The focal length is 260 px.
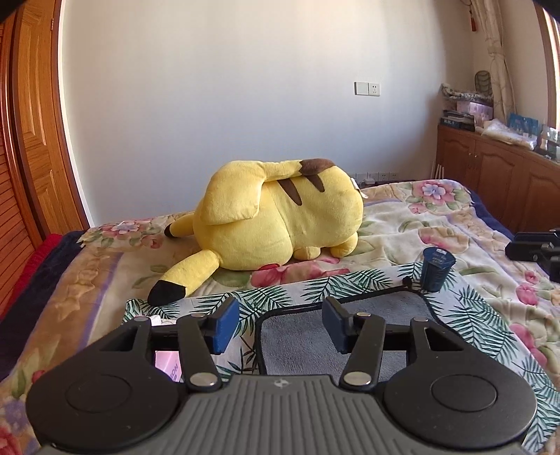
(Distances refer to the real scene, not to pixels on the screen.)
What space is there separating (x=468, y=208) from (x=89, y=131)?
6.501 feet

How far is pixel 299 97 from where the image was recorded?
131.2 cm

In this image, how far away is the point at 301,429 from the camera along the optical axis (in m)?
0.044

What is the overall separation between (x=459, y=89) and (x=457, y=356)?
210.2cm

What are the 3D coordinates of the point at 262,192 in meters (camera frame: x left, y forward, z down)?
(0.042, 0.529, -0.103)

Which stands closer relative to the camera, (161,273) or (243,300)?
(243,300)

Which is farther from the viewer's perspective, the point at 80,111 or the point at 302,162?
the point at 80,111

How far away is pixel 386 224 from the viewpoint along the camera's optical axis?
2.308ft

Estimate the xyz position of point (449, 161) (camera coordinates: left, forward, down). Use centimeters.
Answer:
(-113.2, 144.7, -55.1)

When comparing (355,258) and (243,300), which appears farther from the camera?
(355,258)

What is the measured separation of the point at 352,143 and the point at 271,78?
626 mm

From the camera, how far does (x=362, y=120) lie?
141.7 cm

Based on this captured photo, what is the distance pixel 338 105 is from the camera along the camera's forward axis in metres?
1.358

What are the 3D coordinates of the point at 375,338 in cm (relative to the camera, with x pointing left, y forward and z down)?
(-3.1, 8.0, 3.2)

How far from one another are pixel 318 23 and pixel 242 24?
16.93 inches

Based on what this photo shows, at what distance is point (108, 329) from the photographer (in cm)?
38.7

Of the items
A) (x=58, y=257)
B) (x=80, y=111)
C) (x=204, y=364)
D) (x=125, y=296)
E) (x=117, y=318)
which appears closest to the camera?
(x=204, y=364)

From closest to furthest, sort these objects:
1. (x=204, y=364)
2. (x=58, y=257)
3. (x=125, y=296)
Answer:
(x=204, y=364) → (x=125, y=296) → (x=58, y=257)

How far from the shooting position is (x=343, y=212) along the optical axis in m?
0.545

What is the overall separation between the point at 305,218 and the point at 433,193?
0.593 m

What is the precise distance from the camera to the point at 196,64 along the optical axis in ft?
3.708

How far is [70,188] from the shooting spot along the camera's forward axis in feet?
3.953

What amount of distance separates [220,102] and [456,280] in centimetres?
137.7
